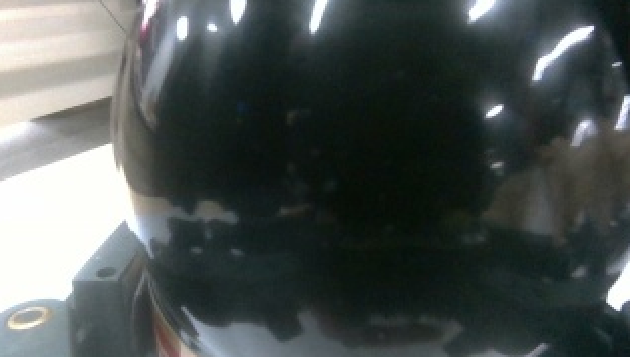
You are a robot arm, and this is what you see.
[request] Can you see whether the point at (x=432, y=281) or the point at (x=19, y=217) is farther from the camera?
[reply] point at (x=19, y=217)
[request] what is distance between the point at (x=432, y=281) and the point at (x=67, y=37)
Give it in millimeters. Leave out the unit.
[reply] 1561
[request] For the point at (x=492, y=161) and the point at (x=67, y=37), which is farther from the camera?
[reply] point at (x=67, y=37)
